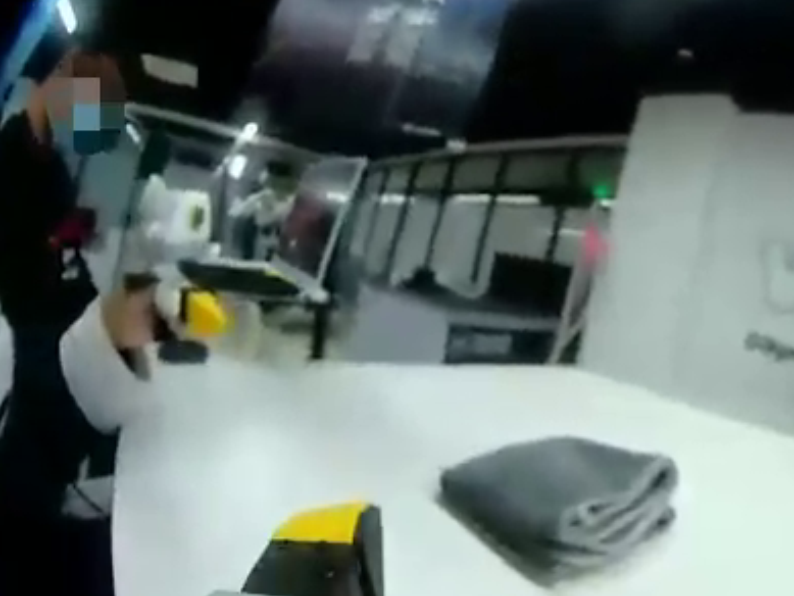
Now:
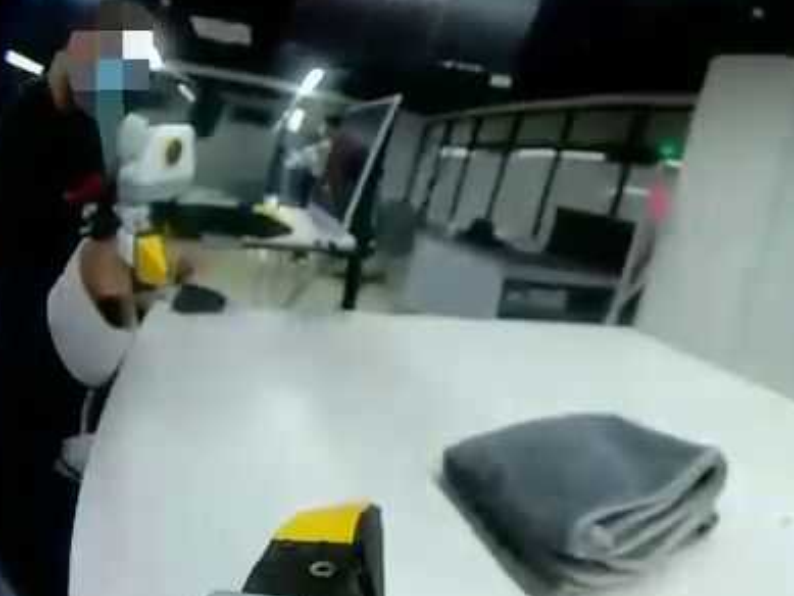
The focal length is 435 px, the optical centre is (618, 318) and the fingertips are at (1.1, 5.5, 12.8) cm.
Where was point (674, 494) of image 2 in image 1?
[636, 493]
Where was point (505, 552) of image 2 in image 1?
[502, 548]
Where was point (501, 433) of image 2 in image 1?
[485, 456]
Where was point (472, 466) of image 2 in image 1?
[467, 482]
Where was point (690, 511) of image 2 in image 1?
[650, 506]
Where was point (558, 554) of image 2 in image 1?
[548, 542]
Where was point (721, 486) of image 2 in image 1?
[674, 486]
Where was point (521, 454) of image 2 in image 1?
[507, 468]
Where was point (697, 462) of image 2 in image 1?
[651, 466]
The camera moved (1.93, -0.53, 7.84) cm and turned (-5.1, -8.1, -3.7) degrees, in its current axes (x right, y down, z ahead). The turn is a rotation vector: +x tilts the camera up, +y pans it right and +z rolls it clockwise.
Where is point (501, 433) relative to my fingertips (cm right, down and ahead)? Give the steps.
In image 1: (485, 456)
Lens distortion: too large to triangulate
Depth by eye ≈ 34.7 cm
Right of the camera ≈ -9.9 cm
Down from the camera ≈ 9.7 cm
Offset = (right, down, depth) - fingertips = (-9.9, 9.7, 34.7) - (1.1, 5.5, 12.8) = (-11.0, 4.2, 21.9) cm
If I closed now, would that point be between the fingertips? no
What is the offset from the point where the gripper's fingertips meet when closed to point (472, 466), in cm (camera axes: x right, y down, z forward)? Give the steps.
In image 1: (467, 482)
Lens distortion: too large to triangulate
Depth by eye ≈ 30.3 cm
Right of the camera ≈ -11.1 cm
Down from the camera ≈ 11.2 cm
Offset = (right, down, depth) - fingertips = (-11.1, 11.2, 30.3) - (1.1, 5.5, 12.8) = (-12.2, 5.7, 17.5) cm
If I closed now, would that point be between the fingertips? no
